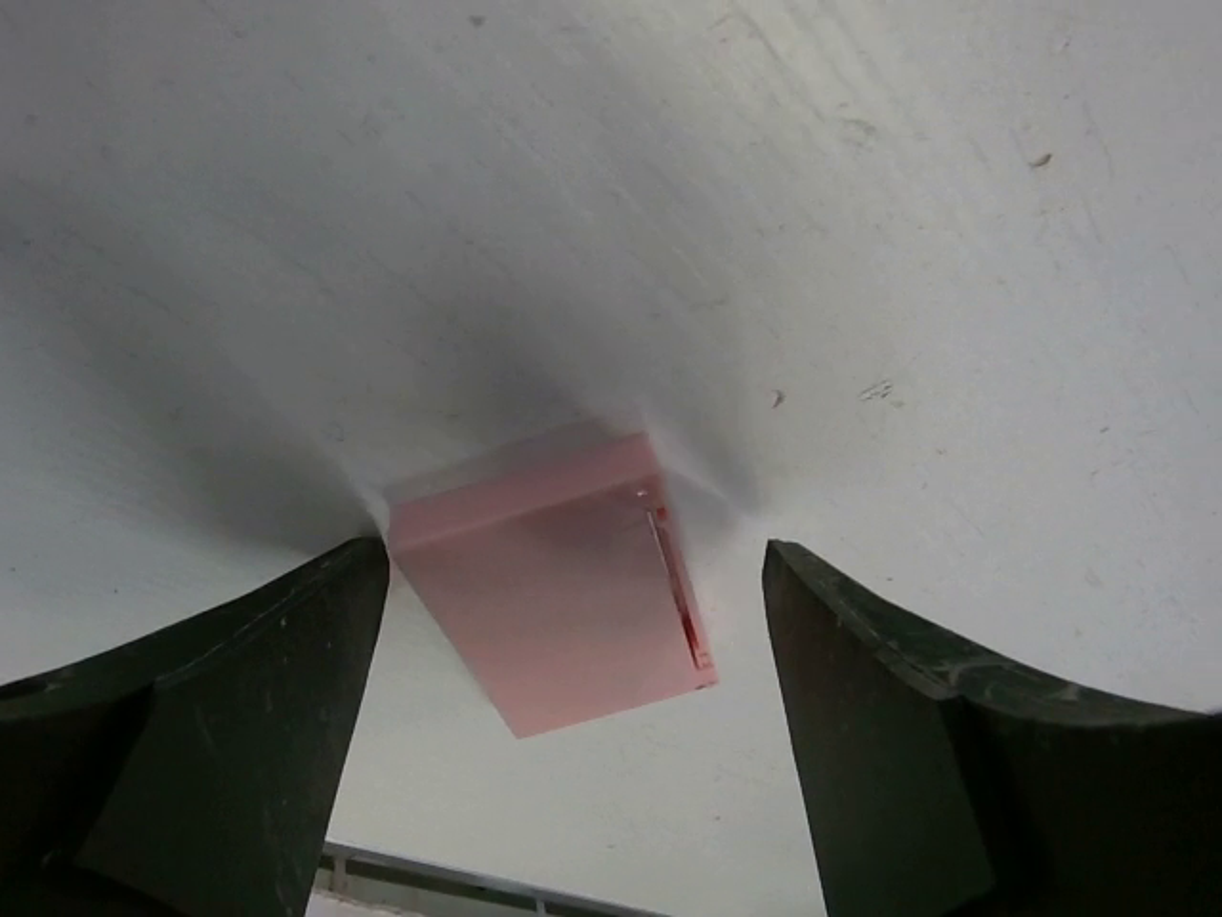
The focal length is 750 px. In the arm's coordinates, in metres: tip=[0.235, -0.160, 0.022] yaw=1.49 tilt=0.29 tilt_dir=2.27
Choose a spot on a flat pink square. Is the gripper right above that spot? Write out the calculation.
Flat pink square: at (556, 595)
Where the gripper would land: (569, 547)
Offset right in the picture ≈ -0.003 m
Offset up in the picture ≈ -0.014 m
Picture right, in the arm's axes = (cos(yaw), sin(yaw)) = (cos(1.49), sin(1.49)) = (0.081, 0.997)
Picture up, in the arm's axes = (-sin(yaw), cos(yaw)) = (-0.997, 0.081)
Move = offset right * picture right + offset up * picture up = -0.003 * (0.081, 0.997) + (-0.014) * (-0.997, 0.081) = (0.014, -0.004) m
Goal = tip + move = (0.235, -0.160) + (0.014, -0.004) = (0.249, -0.164) m
Length of the move = sqrt(0.014^2 + (-0.004)^2) = 0.015 m
Lined up (within 0.02 m)? 0.015 < 0.02, so yes
